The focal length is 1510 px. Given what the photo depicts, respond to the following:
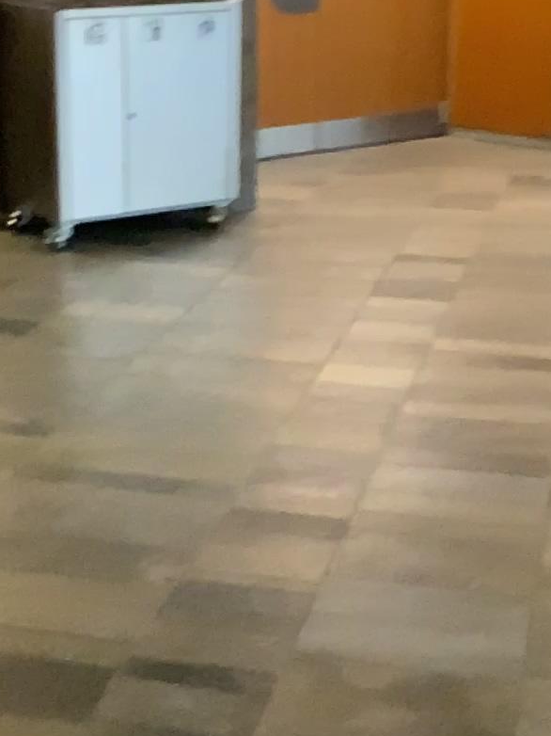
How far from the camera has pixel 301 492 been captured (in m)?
3.85

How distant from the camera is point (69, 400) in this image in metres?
4.48

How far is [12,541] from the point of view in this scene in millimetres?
3554

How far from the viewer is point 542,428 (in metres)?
4.28

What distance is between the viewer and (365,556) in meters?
3.50
